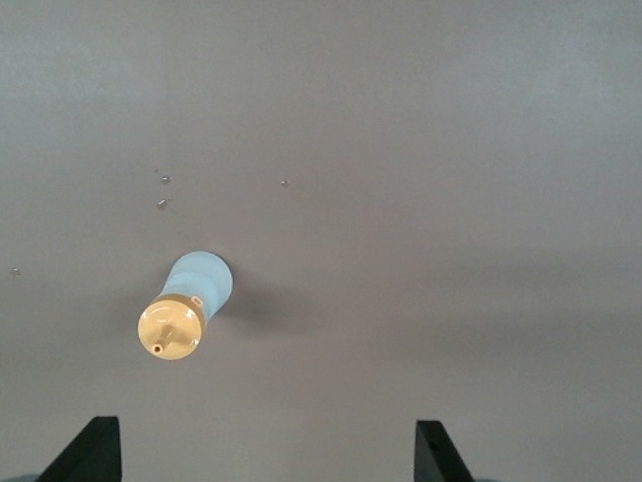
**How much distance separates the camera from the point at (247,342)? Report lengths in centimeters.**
Approx. 58.8 cm.

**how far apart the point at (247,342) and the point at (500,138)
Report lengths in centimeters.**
Approx. 36.6 cm.

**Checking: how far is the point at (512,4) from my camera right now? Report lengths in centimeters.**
Approx. 53.0 cm.

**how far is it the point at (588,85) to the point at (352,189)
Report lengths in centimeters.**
Approx. 27.5 cm.

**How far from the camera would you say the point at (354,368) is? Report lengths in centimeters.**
Approx. 59.8 cm.

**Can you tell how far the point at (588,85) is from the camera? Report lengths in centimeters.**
Approx. 54.8 cm.

